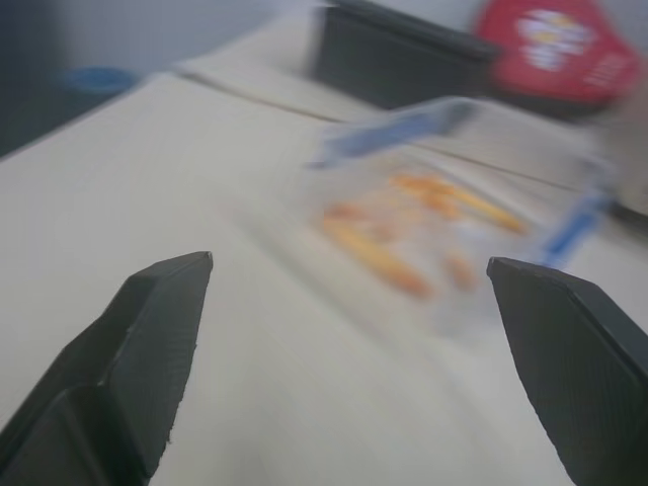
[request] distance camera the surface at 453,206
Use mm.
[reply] ~290 millimetres
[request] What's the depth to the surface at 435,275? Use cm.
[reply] ~22.8 centimetres
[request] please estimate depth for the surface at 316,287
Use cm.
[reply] ~20.5 centimetres
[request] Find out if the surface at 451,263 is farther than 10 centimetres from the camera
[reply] yep
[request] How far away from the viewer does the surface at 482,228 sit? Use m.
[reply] ~0.274 metres
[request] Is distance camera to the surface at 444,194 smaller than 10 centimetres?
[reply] nope
